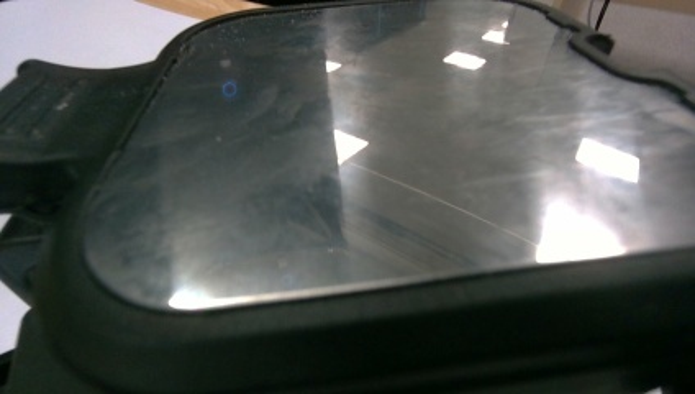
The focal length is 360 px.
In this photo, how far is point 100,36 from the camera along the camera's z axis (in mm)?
310

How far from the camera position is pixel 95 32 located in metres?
0.315
